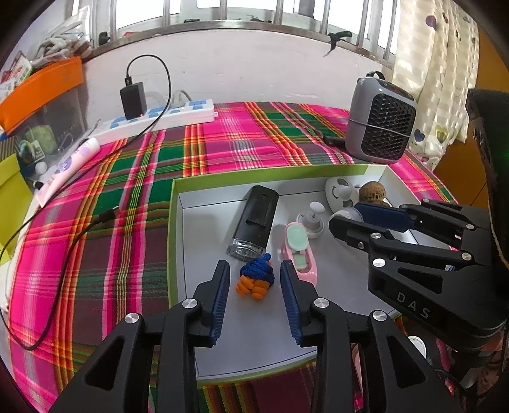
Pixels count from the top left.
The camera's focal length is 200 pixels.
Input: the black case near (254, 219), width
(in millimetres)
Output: 24 millimetres
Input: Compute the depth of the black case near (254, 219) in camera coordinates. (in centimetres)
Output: 14.2 centimetres
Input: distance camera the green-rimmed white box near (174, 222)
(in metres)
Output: 0.131 metres
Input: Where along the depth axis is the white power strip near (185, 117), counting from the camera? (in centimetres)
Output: 29.4 centimetres
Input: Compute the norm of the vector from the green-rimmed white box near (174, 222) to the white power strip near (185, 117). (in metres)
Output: 0.247 metres
